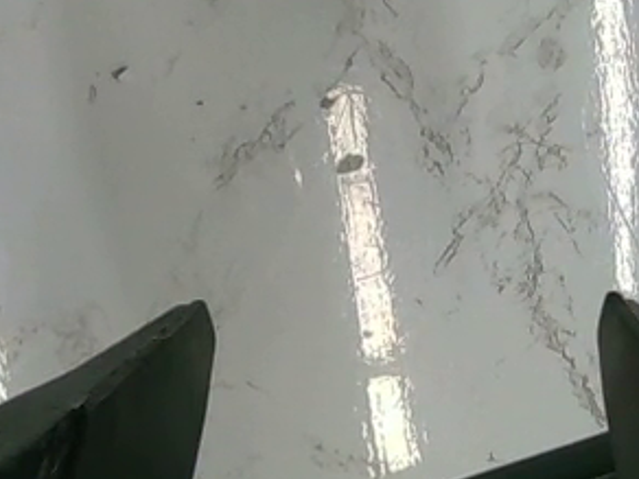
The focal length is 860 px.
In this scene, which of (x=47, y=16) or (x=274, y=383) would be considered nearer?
(x=47, y=16)

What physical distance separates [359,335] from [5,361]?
12.5 cm

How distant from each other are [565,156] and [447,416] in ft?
0.384

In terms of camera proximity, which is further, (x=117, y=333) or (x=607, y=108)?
(x=607, y=108)

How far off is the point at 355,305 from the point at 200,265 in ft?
0.200

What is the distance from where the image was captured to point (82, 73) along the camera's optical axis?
0.950 feet

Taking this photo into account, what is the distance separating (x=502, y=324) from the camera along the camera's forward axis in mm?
348

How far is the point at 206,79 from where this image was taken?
300mm

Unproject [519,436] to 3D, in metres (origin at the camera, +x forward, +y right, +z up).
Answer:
(0.360, 0.085, -0.084)

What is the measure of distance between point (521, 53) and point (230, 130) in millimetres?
118

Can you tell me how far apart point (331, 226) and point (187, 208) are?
0.053 meters

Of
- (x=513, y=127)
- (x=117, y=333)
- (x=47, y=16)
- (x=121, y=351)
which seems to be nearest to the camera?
(x=121, y=351)

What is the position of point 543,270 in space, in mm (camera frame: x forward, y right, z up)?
(349, 93, -13)

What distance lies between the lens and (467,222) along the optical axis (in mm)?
336

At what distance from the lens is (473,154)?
1.088ft

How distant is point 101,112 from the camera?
0.293m

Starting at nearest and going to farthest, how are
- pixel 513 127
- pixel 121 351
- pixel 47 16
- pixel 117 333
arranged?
pixel 121 351 < pixel 47 16 < pixel 117 333 < pixel 513 127

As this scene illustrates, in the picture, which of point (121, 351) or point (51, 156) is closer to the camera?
point (121, 351)

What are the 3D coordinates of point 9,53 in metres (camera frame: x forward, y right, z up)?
(0.283, -0.098, 0.060)

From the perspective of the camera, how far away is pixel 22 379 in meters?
0.302

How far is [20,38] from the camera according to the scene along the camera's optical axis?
28.3 centimetres

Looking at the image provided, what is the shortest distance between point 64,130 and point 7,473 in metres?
0.225

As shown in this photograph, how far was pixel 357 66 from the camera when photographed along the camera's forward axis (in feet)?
1.028
